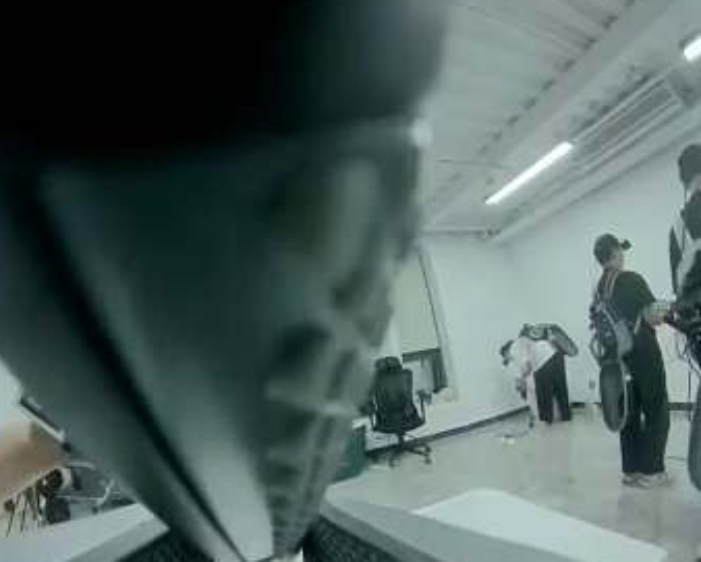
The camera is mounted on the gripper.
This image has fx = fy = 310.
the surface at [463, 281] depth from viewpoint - 465 cm.
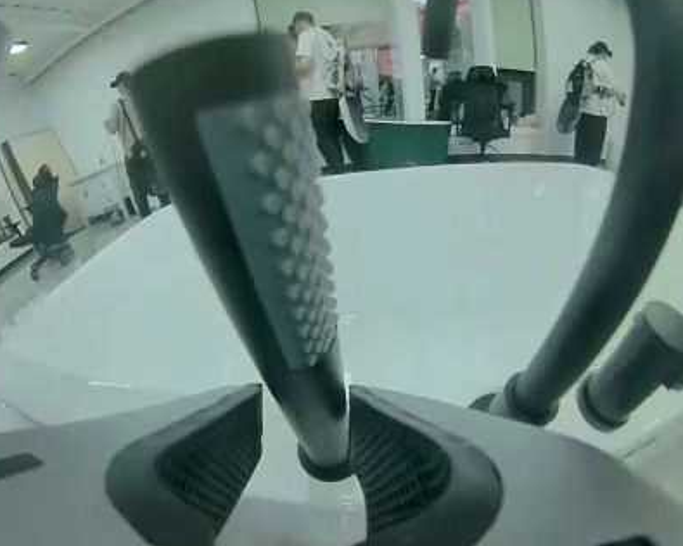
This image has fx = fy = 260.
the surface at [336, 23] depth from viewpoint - 231 cm.
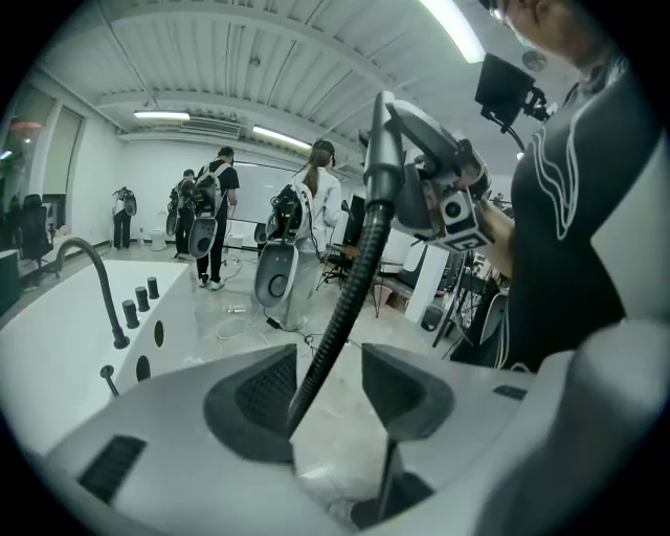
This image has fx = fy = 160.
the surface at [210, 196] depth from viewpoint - 126 cm.
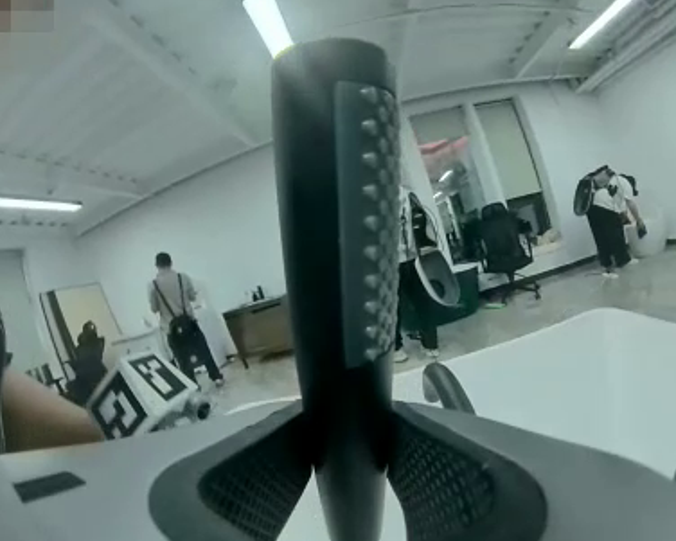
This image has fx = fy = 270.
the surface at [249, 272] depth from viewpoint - 363 cm.
